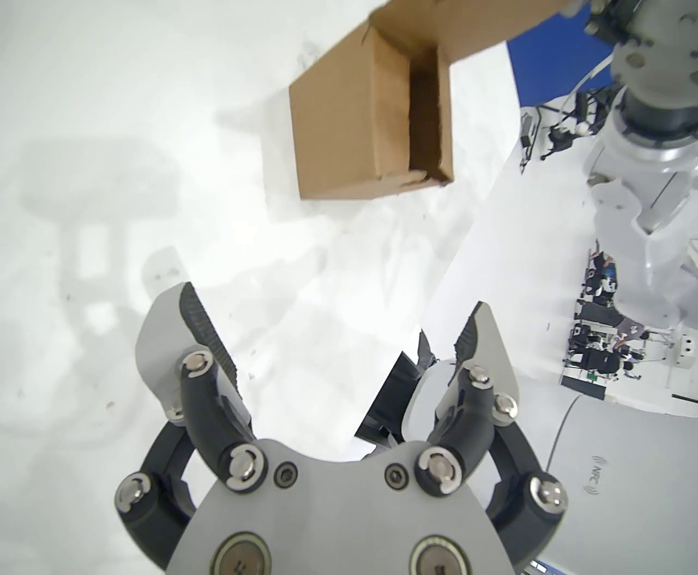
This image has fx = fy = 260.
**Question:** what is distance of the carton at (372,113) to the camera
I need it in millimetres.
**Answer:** Its depth is about 135 millimetres.

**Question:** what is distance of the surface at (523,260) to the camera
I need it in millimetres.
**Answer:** Its depth is about 2740 millimetres.

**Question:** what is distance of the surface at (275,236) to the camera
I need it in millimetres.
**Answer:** Its depth is about 194 millimetres.

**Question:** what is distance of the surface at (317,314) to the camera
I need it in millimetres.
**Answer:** Its depth is about 230 millimetres.

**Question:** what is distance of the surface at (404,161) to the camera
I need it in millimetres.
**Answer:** Its depth is about 156 millimetres.

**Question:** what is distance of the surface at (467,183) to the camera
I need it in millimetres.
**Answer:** Its depth is about 363 millimetres.

